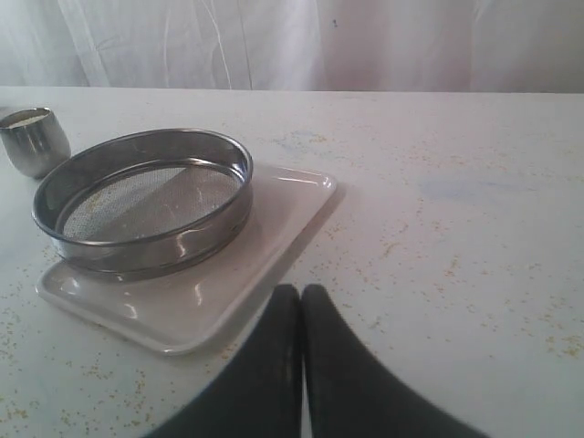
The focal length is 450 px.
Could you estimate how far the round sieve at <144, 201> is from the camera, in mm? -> 497
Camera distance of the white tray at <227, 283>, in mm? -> 377
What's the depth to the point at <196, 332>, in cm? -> 33.7
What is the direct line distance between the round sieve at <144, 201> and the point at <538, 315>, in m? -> 0.388
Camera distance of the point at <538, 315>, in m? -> 0.317
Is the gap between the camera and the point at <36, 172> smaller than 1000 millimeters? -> yes
